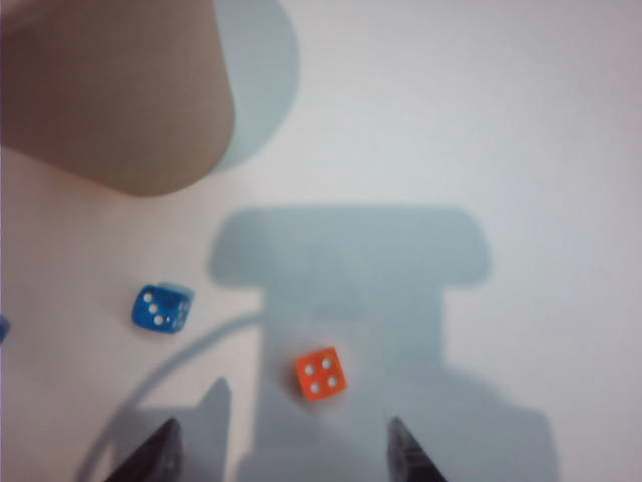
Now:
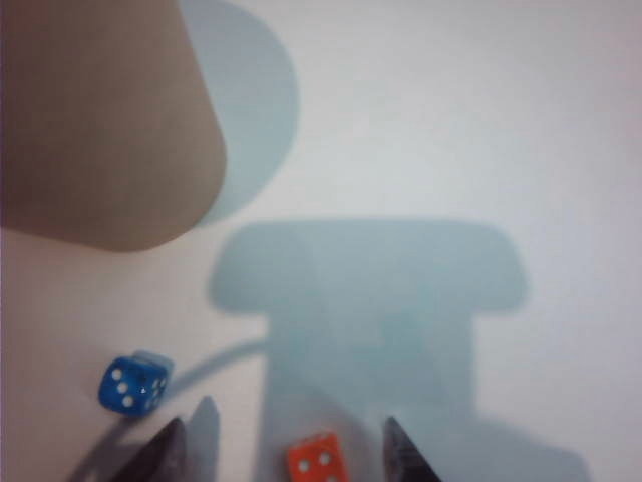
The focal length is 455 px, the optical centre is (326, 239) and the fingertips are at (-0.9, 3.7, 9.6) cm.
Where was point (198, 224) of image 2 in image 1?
[209, 174]
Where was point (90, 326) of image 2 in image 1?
[119, 260]
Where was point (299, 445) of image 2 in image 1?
[305, 354]
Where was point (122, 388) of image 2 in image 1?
[153, 309]
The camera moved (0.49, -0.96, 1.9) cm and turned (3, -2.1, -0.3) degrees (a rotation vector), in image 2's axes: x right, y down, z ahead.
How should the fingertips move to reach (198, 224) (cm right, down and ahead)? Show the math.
Match in image 1: (209, 174)
Lens distortion: small
Without the rotation = (209, 174) rotated by (-3, 2.1, 0.3) degrees = (228, 198)
Parallax in x = 228 − 198 = 30 px
Pixels from centre = 228 − 326 = -98 px
Depth = (focal length × move right − pixels from centre × move ahead) / parallax = (455 × 0.49 − (-98) × 1.9) / 30 = (222.95 − (-186.2)) / 30 = 409.15 / 30 = 13.6 cm
Right of the camera = (x − centre x) × depth / focal length = (198 − 326) × 13.6 / 455 = -3.8 cm
Down from the camera = (y − centre y) × depth / focal length = (224 − 239) × 13.6 / 455 = -0.4 cm
Offset = (right, down, depth) − fingertips = (-3.8, -0.4, 13.6) − (-0.9, 3.7, 9.6) = (-2.9, -4.1, 4.0) cm
Would the fingertips close on that exact spot? no
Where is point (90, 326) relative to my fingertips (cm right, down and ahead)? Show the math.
Match in image 1: (119, 260)
Lens distortion: small
Without the rotation = (119, 260) rotated by (-3, 2.1, 0.3) degrees = (138, 282)
Parallax in x = 138 − 90 = 48 px
Pixels from centre = 138 − 326 = -188 px
Depth = (focal length × move right − pixels from centre × move ahead) / parallax = (455 × 0.49 − (-188) × 1.9) / 48 = (222.95 − (-357.2)) / 48 = 580.15 / 48 = 12.1 cm
Right of the camera = (x − centre x) × depth / focal length = (90 − 326) × 12.1 / 455 = -6.3 cm
Down from the camera = (y − centre y) × depth / focal length = (326 − 239) × 12.1 / 455 = 2.3 cm
Offset = (right, down, depth) − fingertips = (-6.3, 2.3, 12.1) − (-0.9, 3.7, 9.6) = (-5.4, -1.4, 2.5) cm
Would the fingertips close on that exact spot? no
